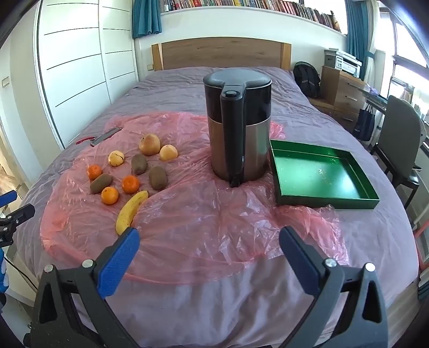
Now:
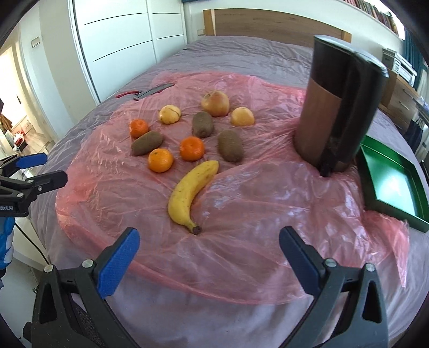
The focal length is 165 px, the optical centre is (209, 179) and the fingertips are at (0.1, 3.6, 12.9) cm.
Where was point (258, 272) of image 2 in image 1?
[174, 262]
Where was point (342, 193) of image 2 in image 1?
[245, 197]
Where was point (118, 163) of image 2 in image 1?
[81, 200]
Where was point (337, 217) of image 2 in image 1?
[238, 216]
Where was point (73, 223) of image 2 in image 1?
[55, 244]
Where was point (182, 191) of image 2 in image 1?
[123, 214]
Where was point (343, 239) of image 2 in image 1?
[242, 232]
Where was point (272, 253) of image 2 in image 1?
[183, 248]
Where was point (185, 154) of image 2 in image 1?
[125, 189]
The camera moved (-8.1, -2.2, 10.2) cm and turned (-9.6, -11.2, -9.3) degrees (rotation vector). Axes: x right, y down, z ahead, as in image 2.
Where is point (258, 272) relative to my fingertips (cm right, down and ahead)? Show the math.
Same point in image 1: (174, 262)
Lens distortion: too large to triangulate
Depth ≈ 16.0 cm
Right of the camera ≈ 5.5 cm
Down from the camera ≈ 10.5 cm
From the fingertips = (right, down, depth) - fingertips = (5.5, 10.5, 16.0) - (0.1, 3.6, 12.9) = (5.4, 6.9, 3.1) cm
Between the fingers? no
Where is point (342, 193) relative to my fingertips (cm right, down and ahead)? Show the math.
Same point in image 1: (245, 197)
Lens distortion: too large to triangulate
Depth ≈ 19.8 cm
Right of the camera ≈ 21.1 cm
Down from the camera ≈ 2.2 cm
From the fingertips = (right, down, depth) - fingertips = (21.1, 2.2, 19.8) - (0.1, 3.6, 12.9) = (21.0, -1.4, 6.9) cm
Between the fingers? no
